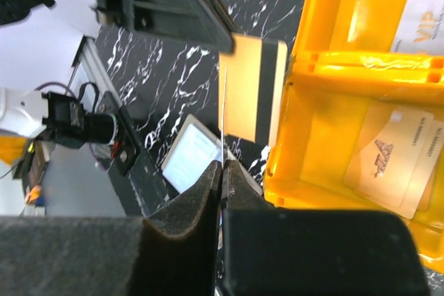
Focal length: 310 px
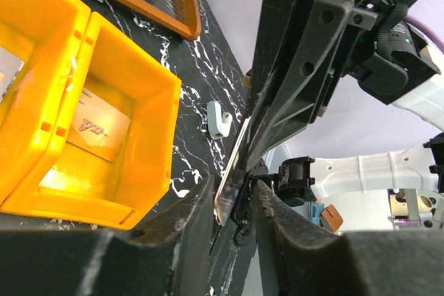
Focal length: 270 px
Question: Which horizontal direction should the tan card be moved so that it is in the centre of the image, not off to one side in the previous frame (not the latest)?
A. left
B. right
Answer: A

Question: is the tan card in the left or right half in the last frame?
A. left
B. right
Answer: A

